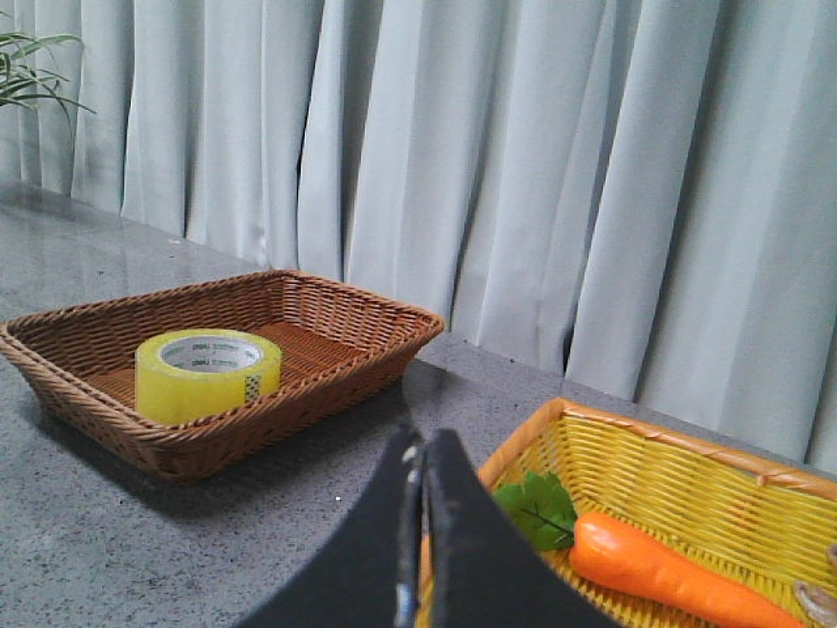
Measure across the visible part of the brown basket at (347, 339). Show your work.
True span: about 31.6 cm
Opposite edges: (47, 409), (430, 338)
Span in pixels = sqrt((430 - 47)^2 + (409 - 338)^2) = 390 px
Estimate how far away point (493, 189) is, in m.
0.76
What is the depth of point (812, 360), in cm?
58.6
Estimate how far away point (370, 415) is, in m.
0.58
